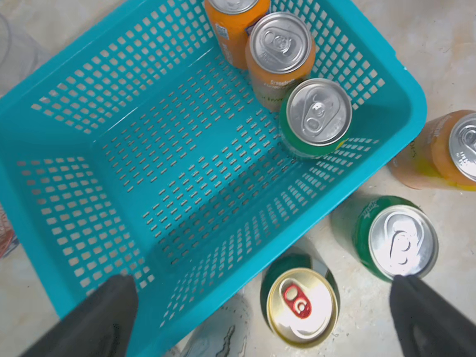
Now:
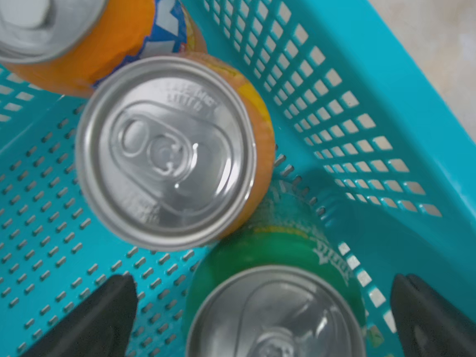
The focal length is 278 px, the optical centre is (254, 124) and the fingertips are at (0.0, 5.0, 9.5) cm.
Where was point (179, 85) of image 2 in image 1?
[284, 22]
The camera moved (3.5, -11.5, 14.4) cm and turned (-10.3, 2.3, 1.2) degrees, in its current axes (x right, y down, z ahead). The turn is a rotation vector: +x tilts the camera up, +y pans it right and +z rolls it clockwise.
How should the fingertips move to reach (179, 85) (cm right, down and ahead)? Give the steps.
Match in image 1: (284, 22)
Lens distortion: small, but non-square pixels can throw off triangulation
Depth: about 7.9 cm
Right of the camera = (x - centre x) * depth / focal length = (179 - 254) * 7.9 / 278 = -2.1 cm
Down from the camera = (y - centre y) * depth / focal length = (85 - 124) * 7.9 / 278 = -1.1 cm
Offset = (right, down, depth) - fingertips = (-2.1, -1.1, 7.9) - (0.0, 5.0, 9.5) = (-2.1, -6.1, -1.6) cm
Would the fingertips close on that exact spot? no
